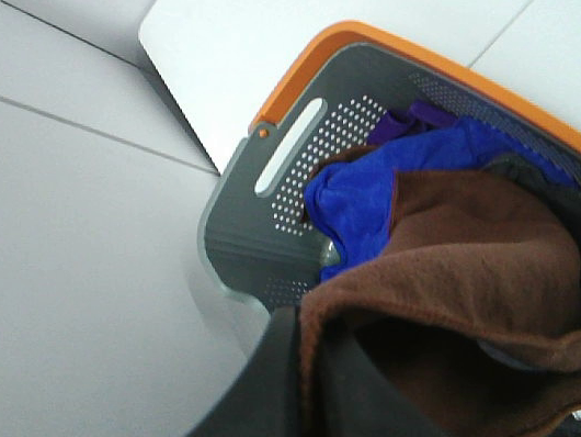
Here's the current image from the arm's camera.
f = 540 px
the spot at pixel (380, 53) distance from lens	0.470 m
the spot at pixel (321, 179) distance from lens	0.568 m
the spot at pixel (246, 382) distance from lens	0.086 m
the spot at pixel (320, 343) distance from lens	0.099 m
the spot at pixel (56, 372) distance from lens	0.394 m
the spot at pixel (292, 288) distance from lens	0.569 m
